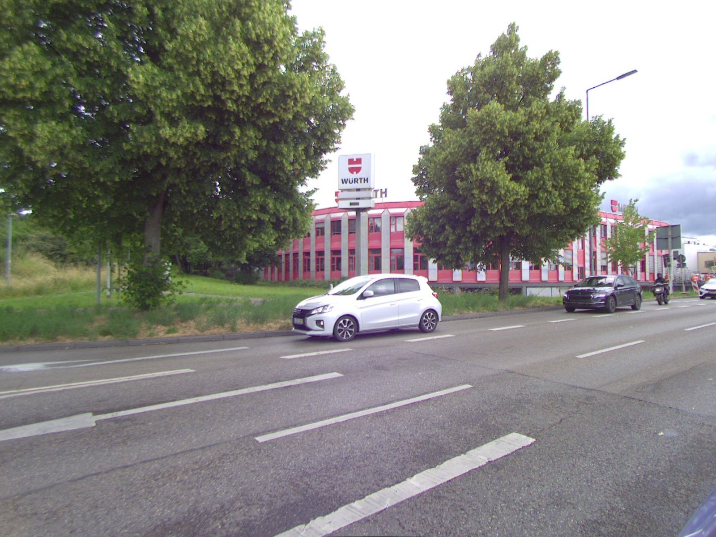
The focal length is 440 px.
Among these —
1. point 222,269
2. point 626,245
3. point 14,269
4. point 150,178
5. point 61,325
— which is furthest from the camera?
point 222,269

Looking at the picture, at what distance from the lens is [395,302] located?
10510mm

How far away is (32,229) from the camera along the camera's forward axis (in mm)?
11955

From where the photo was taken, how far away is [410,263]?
39474 millimetres

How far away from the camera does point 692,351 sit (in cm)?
798

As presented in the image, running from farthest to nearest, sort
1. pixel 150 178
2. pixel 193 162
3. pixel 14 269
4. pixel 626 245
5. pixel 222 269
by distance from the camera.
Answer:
pixel 222 269 → pixel 626 245 → pixel 14 269 → pixel 150 178 → pixel 193 162

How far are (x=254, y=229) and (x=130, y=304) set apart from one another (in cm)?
369

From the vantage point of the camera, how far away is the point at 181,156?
366 inches

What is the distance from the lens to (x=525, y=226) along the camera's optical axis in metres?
17.6

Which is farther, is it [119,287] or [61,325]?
[119,287]

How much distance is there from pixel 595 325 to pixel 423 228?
10119mm

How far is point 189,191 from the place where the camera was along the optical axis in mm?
11095

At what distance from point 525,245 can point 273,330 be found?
14840 mm

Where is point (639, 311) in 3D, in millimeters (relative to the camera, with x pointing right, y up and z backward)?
(10558, -1545, -16224)

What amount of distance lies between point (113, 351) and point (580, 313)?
14455 mm

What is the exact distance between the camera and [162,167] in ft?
34.8

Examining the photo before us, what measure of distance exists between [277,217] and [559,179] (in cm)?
1095

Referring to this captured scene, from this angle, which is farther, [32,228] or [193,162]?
[32,228]

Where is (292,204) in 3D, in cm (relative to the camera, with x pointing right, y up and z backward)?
(-189, 181, -1310)

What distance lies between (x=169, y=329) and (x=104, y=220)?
372 cm

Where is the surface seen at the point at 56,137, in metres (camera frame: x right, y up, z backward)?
(-5.93, 2.49, -8.98)

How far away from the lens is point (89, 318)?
37.4 ft

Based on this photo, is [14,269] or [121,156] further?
[14,269]
